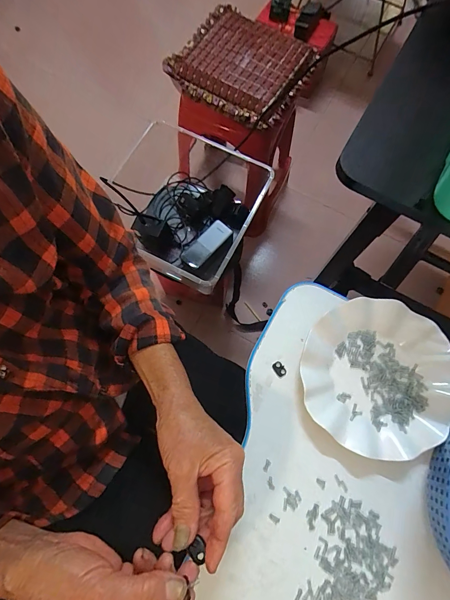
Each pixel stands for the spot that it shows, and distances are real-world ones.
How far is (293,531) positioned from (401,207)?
0.38 meters

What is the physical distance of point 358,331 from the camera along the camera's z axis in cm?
40.5

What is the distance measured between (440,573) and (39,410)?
44.7 centimetres

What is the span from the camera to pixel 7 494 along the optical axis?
1.105 ft

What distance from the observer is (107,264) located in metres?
0.37

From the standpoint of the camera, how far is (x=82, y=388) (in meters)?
0.35

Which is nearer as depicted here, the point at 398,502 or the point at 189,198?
the point at 398,502

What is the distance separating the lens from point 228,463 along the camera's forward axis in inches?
10.68

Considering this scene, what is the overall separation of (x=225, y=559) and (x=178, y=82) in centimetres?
93.0

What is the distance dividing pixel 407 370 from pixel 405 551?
19.5 cm

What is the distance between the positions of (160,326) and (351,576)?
33.2 centimetres

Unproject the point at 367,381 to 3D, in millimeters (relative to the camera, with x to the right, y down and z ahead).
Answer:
(175, 101, 389)

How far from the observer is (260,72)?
0.80 metres

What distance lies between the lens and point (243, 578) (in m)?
0.32

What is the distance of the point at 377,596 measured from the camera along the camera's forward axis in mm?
321

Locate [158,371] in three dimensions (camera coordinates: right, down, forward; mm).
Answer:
(-68, 75, 331)

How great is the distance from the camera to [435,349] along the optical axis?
1.279 ft

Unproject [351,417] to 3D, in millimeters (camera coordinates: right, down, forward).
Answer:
(149, 139, 370)

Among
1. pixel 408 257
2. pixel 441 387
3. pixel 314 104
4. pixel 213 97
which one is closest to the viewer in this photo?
pixel 441 387

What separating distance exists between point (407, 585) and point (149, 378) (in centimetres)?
34.6

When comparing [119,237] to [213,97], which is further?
[213,97]

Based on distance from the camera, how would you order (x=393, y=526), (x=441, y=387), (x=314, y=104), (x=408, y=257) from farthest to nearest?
1. (x=314, y=104)
2. (x=408, y=257)
3. (x=441, y=387)
4. (x=393, y=526)

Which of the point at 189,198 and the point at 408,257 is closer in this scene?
the point at 408,257
